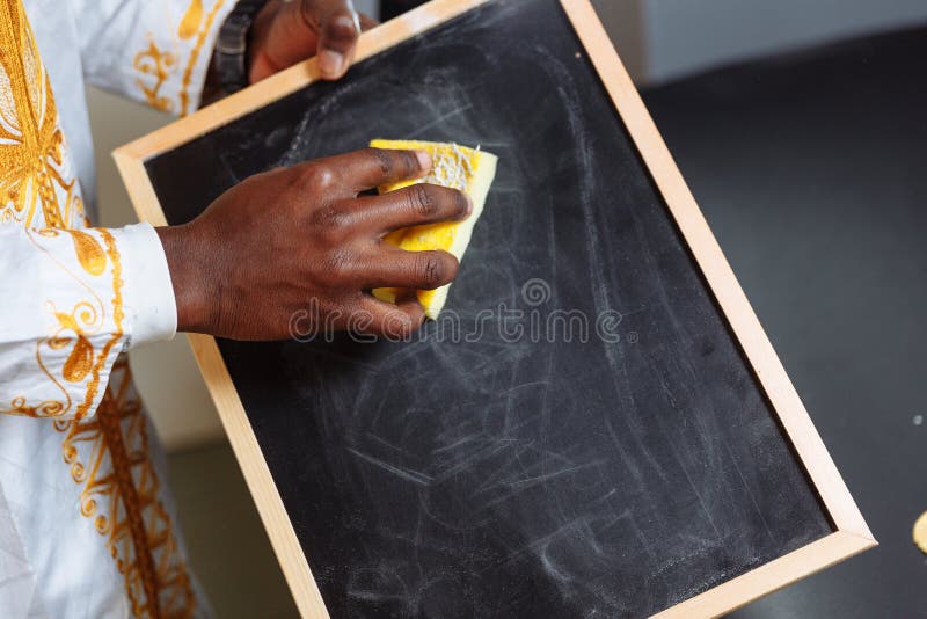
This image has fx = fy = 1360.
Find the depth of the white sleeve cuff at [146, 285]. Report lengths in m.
0.709
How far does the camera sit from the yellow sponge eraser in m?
0.772
